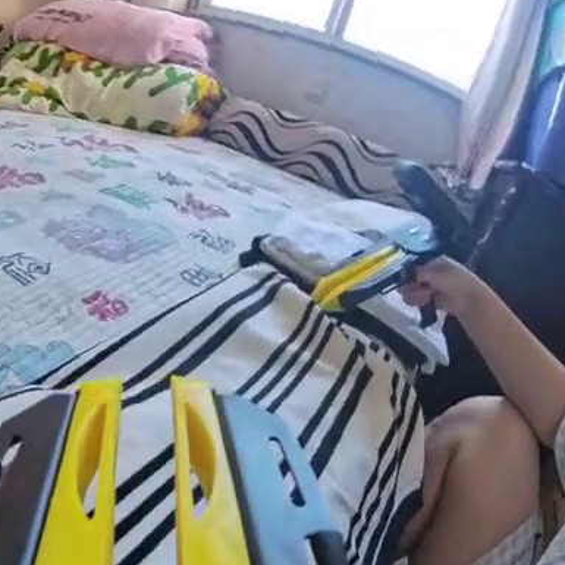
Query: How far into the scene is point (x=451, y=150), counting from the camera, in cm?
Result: 162.6 cm
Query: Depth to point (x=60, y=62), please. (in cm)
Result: 140.3 cm
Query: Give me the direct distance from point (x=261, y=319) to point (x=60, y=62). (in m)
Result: 1.557 m
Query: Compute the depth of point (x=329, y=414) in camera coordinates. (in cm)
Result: 38.8 cm
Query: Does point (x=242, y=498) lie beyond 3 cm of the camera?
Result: yes
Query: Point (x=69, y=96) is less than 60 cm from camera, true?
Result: no
